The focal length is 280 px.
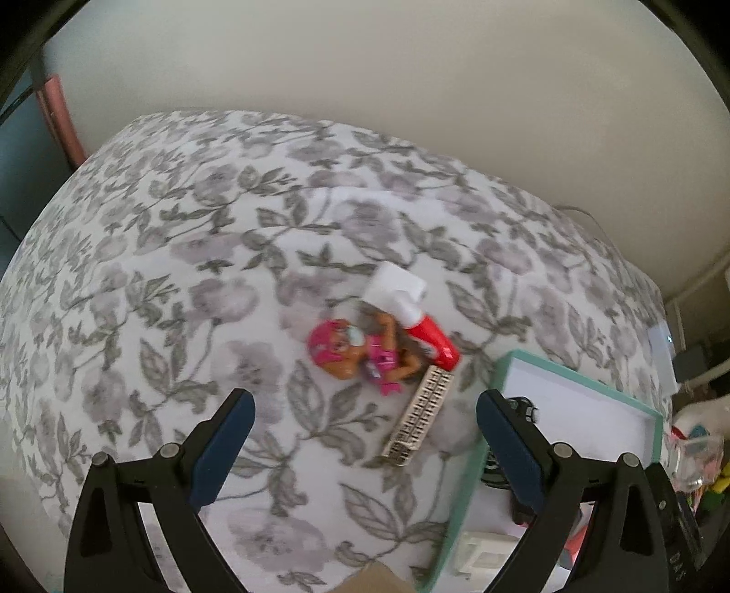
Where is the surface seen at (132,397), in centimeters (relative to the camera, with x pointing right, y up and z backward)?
(-20.6, -7.5, -17.8)

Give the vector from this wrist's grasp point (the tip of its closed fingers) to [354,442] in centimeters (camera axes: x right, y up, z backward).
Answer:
(-0.6, -6.0, -6.2)

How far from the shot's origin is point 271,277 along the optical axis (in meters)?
0.241

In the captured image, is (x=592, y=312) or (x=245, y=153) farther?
(x=245, y=153)

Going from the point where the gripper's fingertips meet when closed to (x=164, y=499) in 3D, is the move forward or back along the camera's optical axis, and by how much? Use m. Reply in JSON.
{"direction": "back", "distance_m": 0.087}

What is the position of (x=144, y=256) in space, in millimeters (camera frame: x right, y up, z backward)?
(-235, 62, -229)

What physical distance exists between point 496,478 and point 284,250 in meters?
0.257

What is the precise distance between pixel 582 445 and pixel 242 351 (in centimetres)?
33.6

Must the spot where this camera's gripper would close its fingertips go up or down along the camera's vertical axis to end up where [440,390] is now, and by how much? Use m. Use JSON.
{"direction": "down", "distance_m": 0.024}

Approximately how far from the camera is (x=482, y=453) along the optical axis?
17.0 centimetres

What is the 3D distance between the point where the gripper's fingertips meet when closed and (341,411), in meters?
0.082

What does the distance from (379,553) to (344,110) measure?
556mm

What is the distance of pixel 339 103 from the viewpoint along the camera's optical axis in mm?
360

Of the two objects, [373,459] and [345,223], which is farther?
[345,223]

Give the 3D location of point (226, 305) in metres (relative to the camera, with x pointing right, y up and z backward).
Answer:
(-0.121, 0.007, -0.226)

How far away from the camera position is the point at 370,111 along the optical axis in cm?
36.0

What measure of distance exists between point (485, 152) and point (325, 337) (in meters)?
0.376

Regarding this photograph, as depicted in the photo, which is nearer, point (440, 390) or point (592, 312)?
point (440, 390)

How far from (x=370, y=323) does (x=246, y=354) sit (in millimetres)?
106

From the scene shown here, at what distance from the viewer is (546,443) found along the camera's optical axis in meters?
0.069

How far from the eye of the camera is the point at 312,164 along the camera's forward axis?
1.036ft

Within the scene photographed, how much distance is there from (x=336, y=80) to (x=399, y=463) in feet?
1.638

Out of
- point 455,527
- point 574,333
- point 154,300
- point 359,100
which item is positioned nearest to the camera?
point 455,527

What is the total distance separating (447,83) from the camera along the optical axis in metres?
0.284

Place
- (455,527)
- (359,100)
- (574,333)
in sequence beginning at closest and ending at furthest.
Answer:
(455,527) < (574,333) < (359,100)

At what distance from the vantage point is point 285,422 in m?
0.193

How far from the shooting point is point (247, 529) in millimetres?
151
